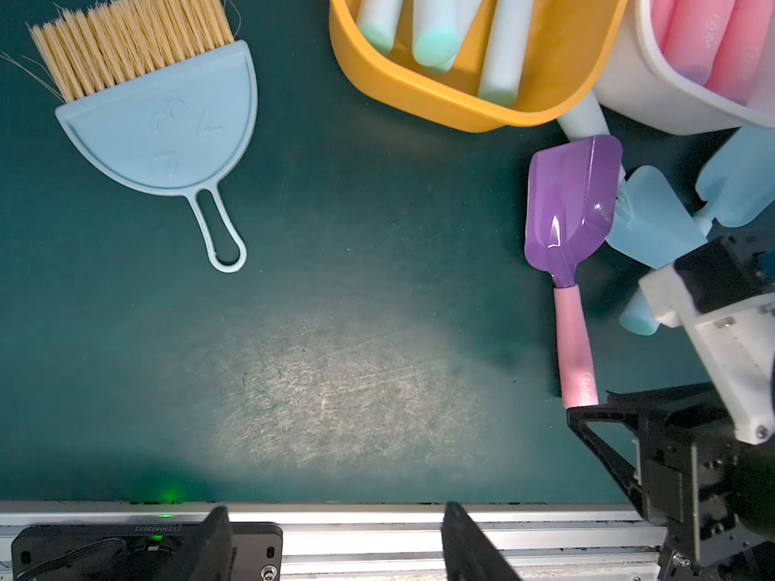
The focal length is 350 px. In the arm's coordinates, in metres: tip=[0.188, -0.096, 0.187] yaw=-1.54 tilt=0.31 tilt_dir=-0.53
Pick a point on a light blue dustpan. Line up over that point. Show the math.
Light blue dustpan: at (164, 132)
Where the gripper would land: (298, 323)
Gap right in the image ~ -0.082 m
Gap up in the image ~ 0.124 m
Image right, in the arm's axes = (cos(yaw), sin(yaw)) = (cos(-1.54), sin(-1.54)) = (0.031, -1.000)
Image up, in the arm's axes = (-sin(yaw), cos(yaw)) = (1.000, 0.031)
Move = gap right * image right + gap up * image up = -0.082 * (0.031, -1.000) + 0.124 * (1.000, 0.031) = (0.121, 0.086) m
Target = tip + move = (0.188, -0.096) + (0.121, 0.086) = (0.309, -0.010) m
Distance to move = sqrt(0.121**2 + 0.086**2) = 0.148 m
Already lined up (within 0.02 m)? 0.148 >= 0.02, so no
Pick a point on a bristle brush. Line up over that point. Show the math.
Bristle brush: at (147, 60)
Where the gripper would land: (298, 323)
Gap right in the image ~ -0.087 m
Gap up in the image ~ 0.162 m
Image right, in the arm's axes = (cos(yaw), sin(yaw)) = (cos(-1.54), sin(-1.54)) = (0.031, -1.000)
Image up, in the arm's axes = (-sin(yaw), cos(yaw)) = (1.000, 0.031)
Move = gap right * image right + gap up * image up = -0.087 * (0.031, -1.000) + 0.162 * (1.000, 0.031) = (0.159, 0.092) m
Target = tip + move = (0.188, -0.096) + (0.159, 0.092) = (0.347, -0.004) m
Distance to move = sqrt(0.159**2 + 0.092**2) = 0.184 m
Already lined up (within 0.02 m)? 0.184 >= 0.02, so no
